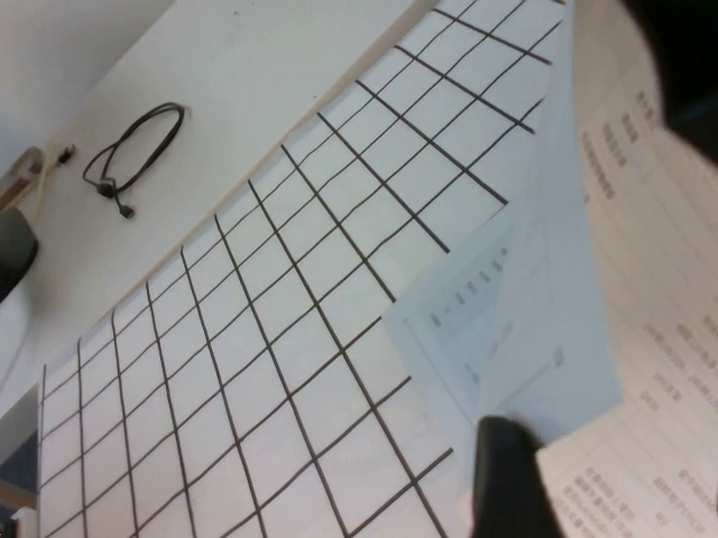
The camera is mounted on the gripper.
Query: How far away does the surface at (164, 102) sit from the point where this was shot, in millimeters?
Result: Approx. 824 mm
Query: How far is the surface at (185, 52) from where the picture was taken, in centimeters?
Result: Approx. 89.1 cm
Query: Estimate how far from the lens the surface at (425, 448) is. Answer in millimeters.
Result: Approx. 317 mm
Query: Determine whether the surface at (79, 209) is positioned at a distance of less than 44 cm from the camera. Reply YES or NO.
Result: NO
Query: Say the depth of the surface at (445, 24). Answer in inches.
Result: Approx. 21.2 in
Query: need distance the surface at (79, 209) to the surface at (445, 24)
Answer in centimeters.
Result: Approx. 47.0 cm
